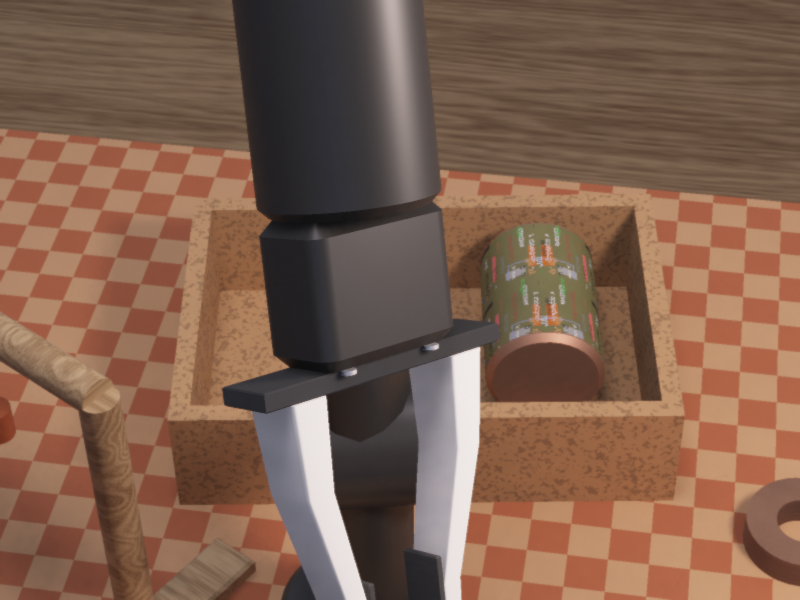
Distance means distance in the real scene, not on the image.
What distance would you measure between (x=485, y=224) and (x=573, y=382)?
5.35 inches

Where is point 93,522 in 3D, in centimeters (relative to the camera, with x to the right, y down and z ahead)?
(-18.5, 13.4, 112.3)

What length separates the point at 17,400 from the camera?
3.932ft

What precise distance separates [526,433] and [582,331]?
3.37 inches

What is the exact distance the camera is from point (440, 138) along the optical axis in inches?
102.22

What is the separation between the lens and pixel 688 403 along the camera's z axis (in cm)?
118.9

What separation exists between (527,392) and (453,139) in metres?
1.464

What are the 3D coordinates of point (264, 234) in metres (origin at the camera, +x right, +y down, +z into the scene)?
(-0.040, -0.019, 0.553)

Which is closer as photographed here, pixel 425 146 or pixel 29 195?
pixel 425 146

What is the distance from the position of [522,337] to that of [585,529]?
0.398 feet

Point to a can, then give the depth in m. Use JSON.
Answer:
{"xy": [541, 316], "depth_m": 1.138}

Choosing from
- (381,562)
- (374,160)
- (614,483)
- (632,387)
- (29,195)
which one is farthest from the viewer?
(29,195)

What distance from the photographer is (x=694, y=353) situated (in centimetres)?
122.2

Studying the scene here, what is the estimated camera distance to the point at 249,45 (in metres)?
0.538

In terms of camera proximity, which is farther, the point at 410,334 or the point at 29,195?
the point at 29,195

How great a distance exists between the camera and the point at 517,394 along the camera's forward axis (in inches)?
45.62

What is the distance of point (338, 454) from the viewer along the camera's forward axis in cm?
90.6

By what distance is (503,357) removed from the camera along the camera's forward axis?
113.7cm
